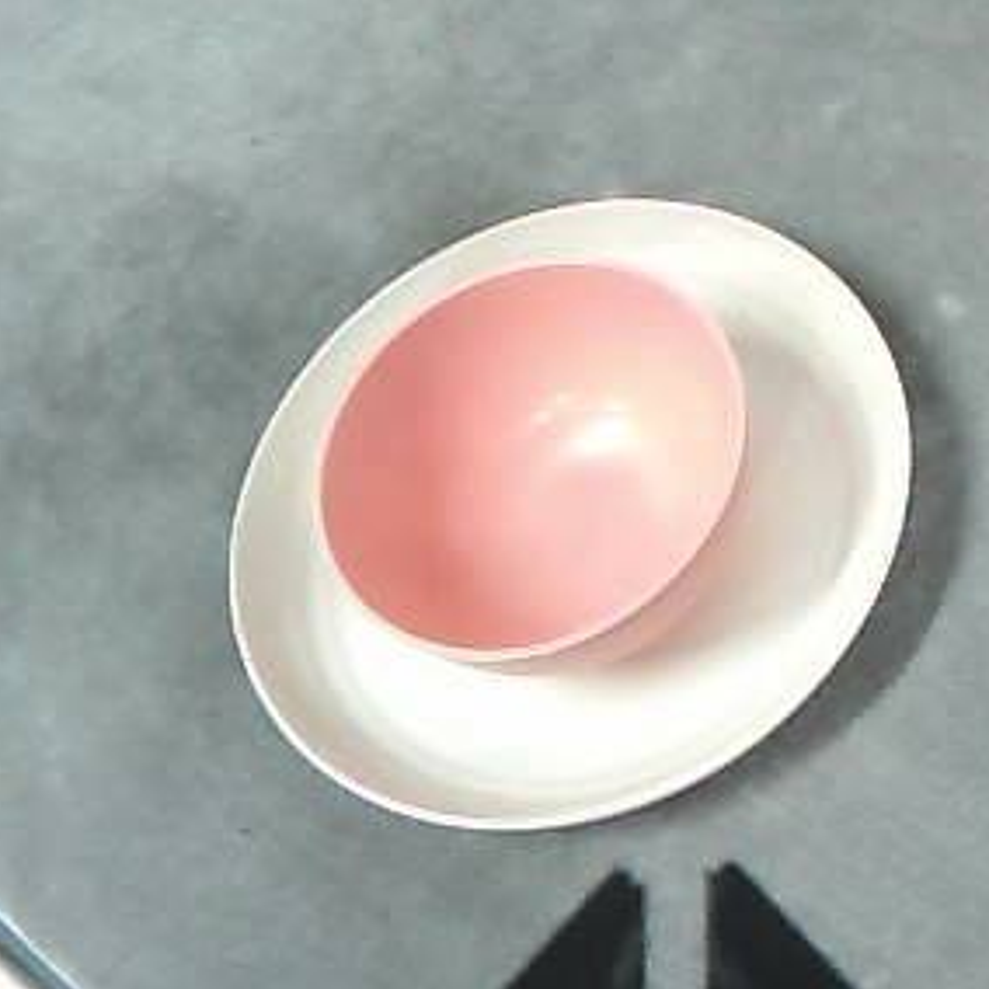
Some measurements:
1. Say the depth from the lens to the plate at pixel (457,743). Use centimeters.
Depth: 44.0cm.
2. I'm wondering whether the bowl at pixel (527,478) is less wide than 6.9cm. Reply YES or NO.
NO
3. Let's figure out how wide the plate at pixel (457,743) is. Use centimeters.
Looks like 20.6cm.
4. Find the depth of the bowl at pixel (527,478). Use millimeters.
I'd estimate 467mm.
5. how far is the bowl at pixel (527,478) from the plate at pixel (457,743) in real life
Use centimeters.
approx 8.2cm
